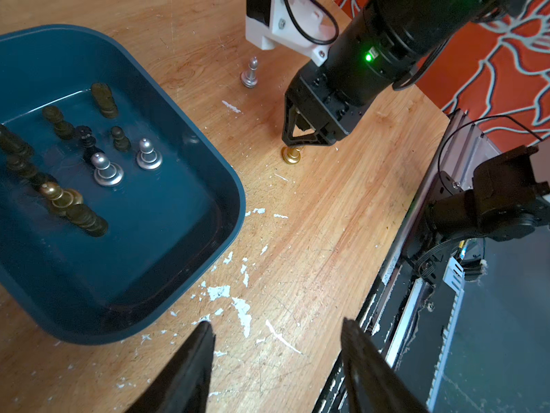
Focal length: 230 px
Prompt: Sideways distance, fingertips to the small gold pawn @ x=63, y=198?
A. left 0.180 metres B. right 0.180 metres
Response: A.

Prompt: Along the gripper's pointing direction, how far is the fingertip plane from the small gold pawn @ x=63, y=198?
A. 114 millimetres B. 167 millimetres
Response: A.

